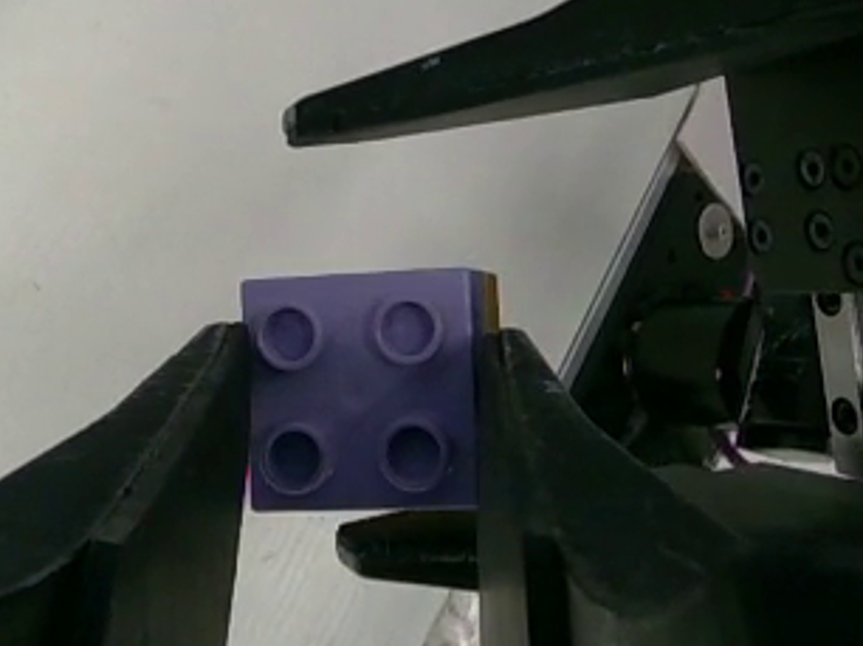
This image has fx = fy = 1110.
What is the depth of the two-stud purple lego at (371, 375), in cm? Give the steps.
Actual span ≈ 3.1 cm
Endpoints: (368, 274), (375, 508)
Apparent span = sqrt((375 - 368)^2 + (508 - 274)^2) = 234 px
Distance from the camera = focal length * actual span / apparent span = 1110 * 3.1 / 234 = 14.7 cm
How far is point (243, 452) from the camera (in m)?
0.142
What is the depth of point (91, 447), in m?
0.100
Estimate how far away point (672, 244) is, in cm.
55.9
